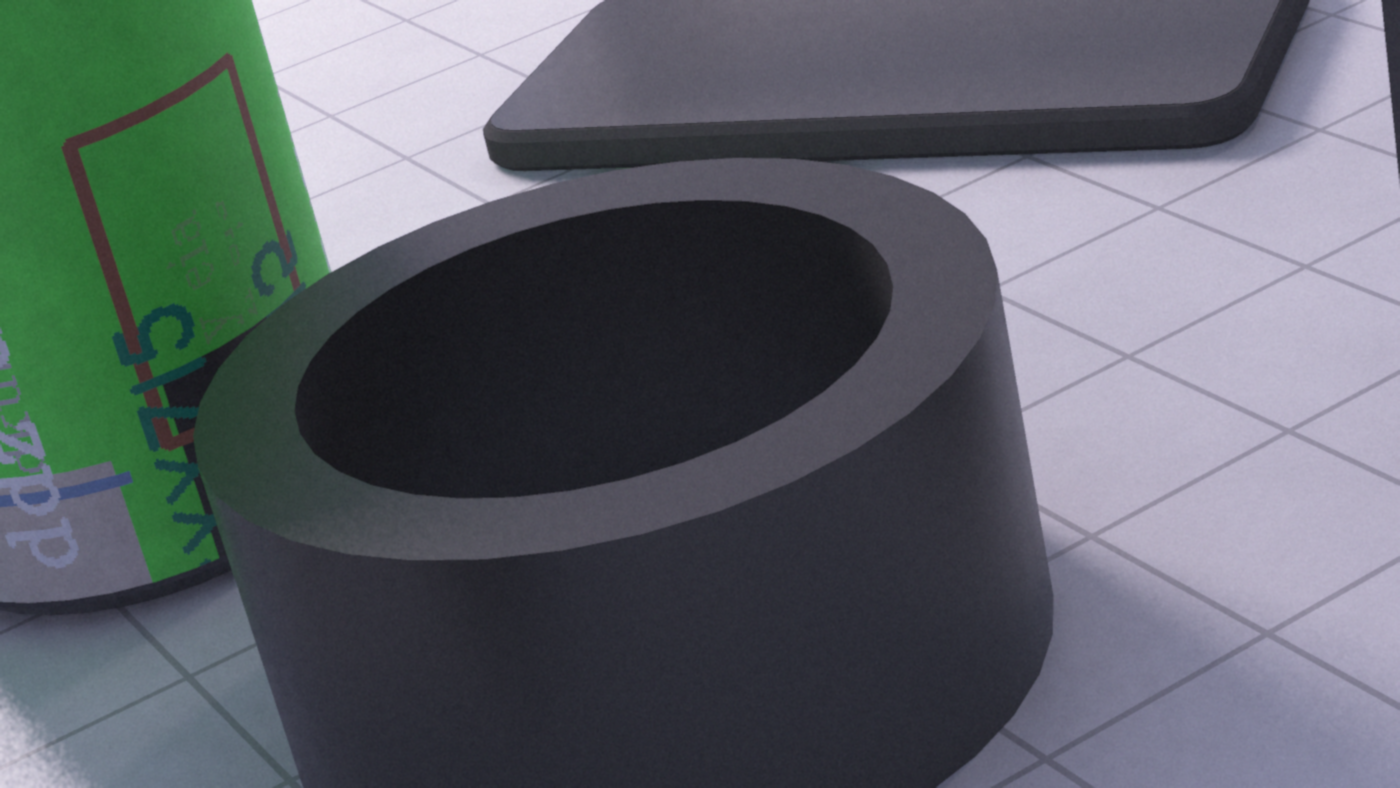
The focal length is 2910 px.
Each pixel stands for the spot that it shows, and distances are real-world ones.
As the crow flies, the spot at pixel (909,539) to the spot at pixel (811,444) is 0.017 m.
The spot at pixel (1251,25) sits 0.508 m from the camera.
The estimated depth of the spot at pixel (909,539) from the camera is 0.333 m.
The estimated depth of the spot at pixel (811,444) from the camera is 0.326 m.
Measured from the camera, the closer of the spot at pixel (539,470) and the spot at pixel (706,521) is the spot at pixel (706,521).
